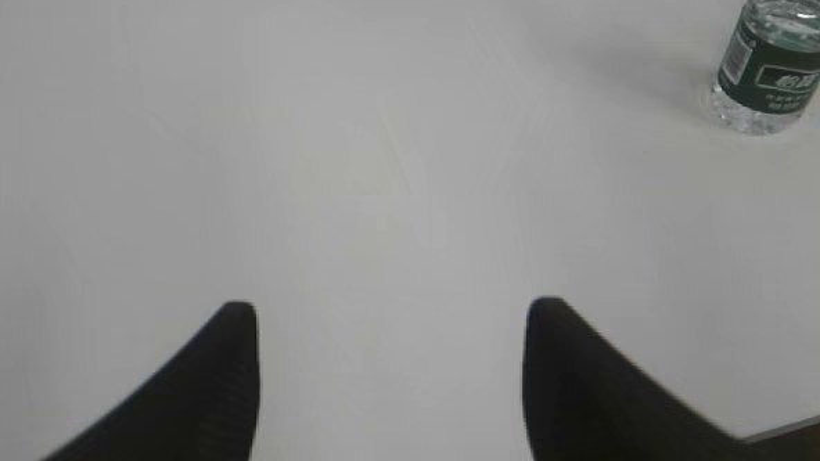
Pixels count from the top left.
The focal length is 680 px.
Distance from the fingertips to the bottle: 14.9 inches.
